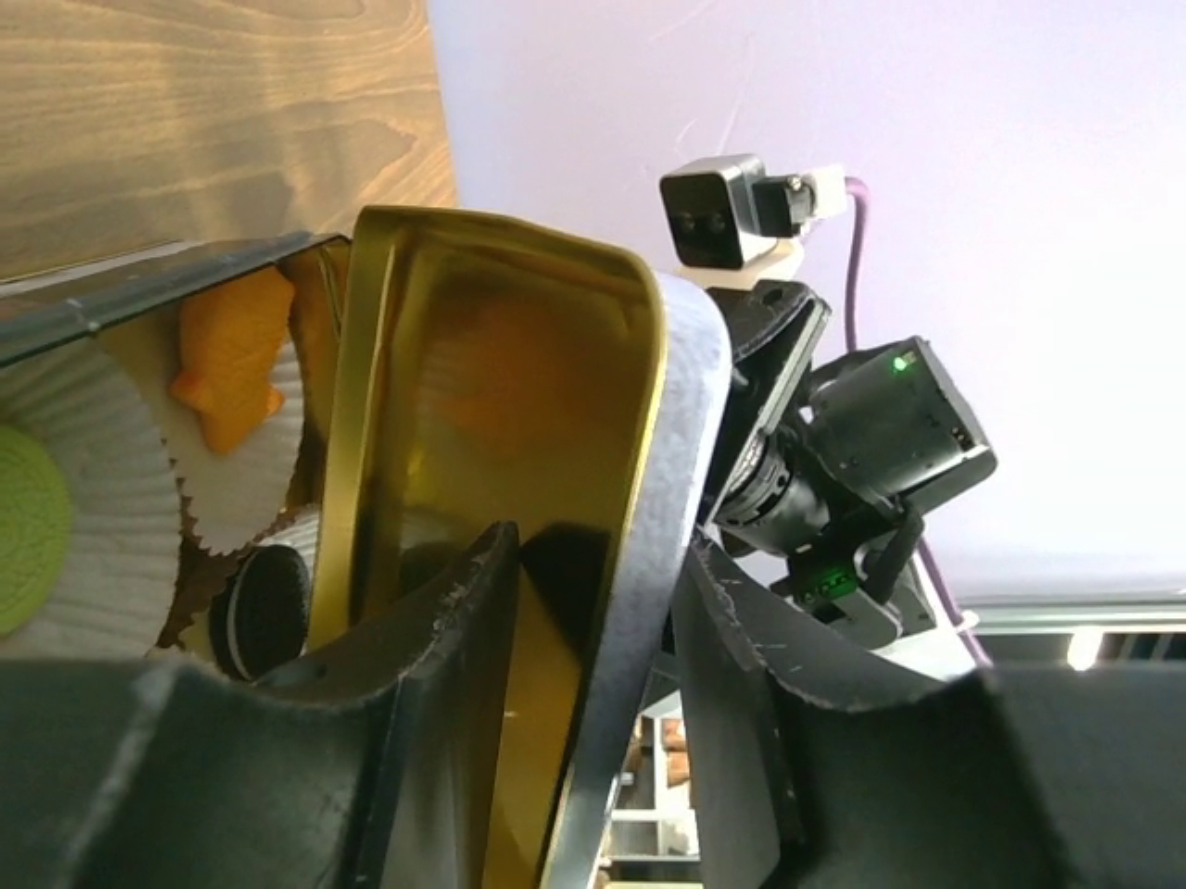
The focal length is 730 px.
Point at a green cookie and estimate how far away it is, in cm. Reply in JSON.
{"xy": [34, 495], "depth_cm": 15.1}
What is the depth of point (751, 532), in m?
0.316
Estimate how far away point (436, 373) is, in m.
0.166
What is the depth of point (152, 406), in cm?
19.2
